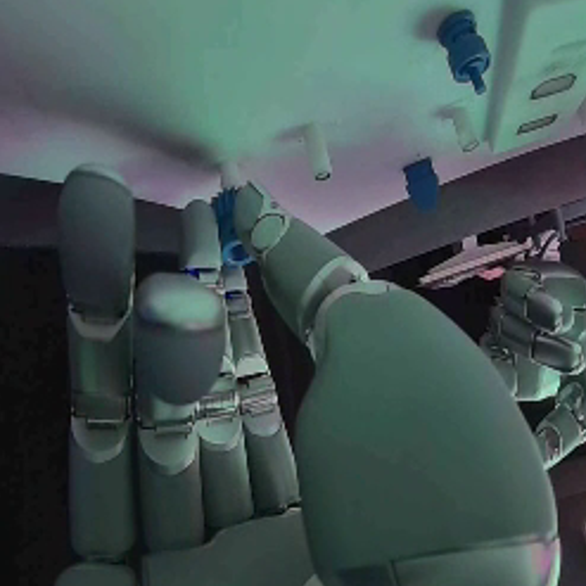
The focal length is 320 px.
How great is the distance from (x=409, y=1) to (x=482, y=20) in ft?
0.102

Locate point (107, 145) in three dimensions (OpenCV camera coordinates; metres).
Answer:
(-0.063, -0.041, 0.096)

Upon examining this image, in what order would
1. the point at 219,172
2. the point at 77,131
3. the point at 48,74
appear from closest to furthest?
the point at 48,74 → the point at 77,131 → the point at 219,172

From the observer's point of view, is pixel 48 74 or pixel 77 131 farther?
pixel 77 131

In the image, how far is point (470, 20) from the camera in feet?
0.264

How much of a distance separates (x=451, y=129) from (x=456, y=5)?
0.085 metres

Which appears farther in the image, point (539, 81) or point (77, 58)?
point (539, 81)

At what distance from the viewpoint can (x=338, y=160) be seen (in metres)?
0.161

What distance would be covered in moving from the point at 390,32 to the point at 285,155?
6.8cm

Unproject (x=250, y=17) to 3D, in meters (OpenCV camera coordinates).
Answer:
(-0.011, -0.057, 0.072)

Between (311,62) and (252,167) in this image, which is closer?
(311,62)

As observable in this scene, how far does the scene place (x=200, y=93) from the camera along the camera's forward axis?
0.092 metres

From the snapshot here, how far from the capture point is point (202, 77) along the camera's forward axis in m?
0.086

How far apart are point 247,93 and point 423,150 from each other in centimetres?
11.7

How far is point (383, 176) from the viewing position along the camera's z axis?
7.71 inches

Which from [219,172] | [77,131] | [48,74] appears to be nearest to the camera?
[48,74]

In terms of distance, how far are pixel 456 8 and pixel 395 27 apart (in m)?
0.021

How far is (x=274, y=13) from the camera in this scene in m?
0.072

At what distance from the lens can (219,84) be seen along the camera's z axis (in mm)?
91

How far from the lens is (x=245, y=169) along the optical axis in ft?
0.476

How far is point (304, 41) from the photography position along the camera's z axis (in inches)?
3.31

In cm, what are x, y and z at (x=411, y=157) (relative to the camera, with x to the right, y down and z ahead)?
(7.0, -6.6, 17.8)

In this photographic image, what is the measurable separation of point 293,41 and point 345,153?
0.077m
